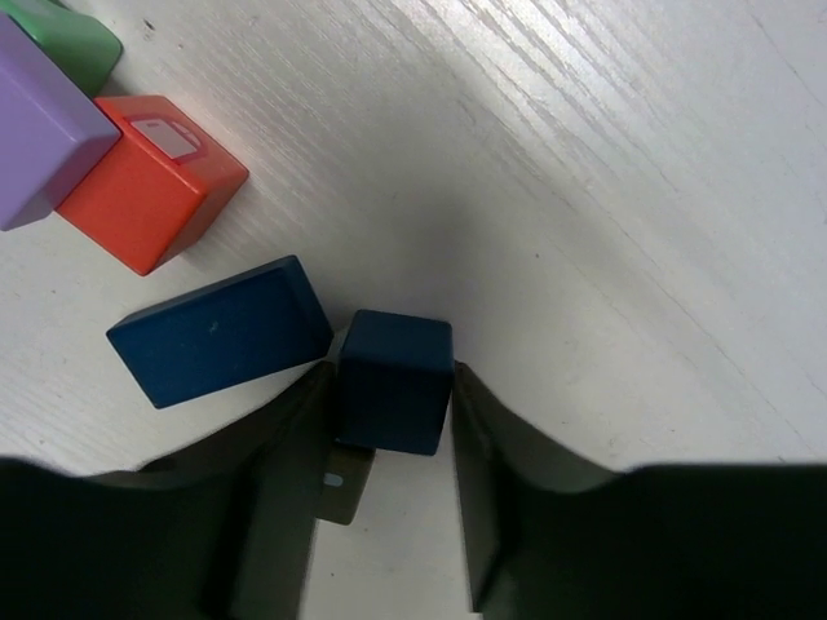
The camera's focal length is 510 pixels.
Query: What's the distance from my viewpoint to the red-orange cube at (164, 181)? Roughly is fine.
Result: Approximately 4 inches.
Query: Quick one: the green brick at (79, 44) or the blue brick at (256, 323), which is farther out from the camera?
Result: The blue brick.
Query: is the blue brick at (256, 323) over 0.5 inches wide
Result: Yes.
